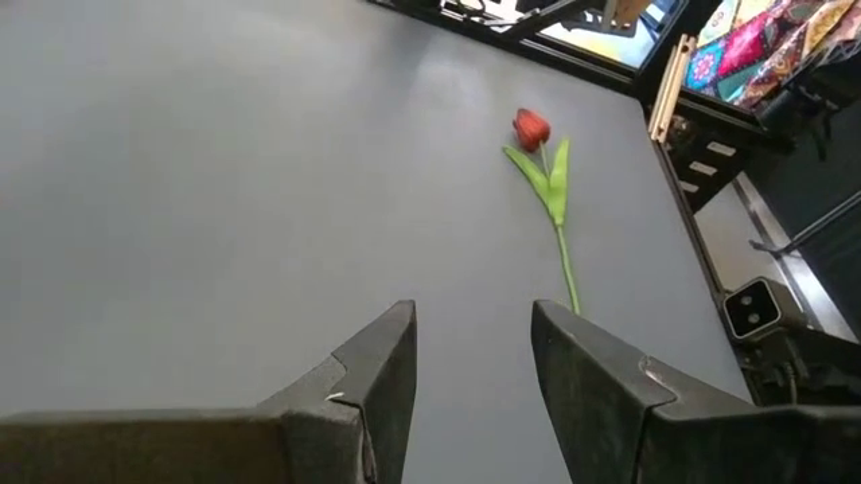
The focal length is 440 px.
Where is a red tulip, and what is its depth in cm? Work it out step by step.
Pixel: (534, 131)
Edge pixels: (515, 116), (543, 143)
Size in pixels = √((543 - 515)² + (143 - 116)²) = 39 px
True size ≈ 4.4 cm
Distance from the camera = focal length · true size / size in pixels = 440 · 4.4 / 39 = 49.6 cm
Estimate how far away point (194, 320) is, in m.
0.259
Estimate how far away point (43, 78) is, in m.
0.346
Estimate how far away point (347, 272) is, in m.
0.314
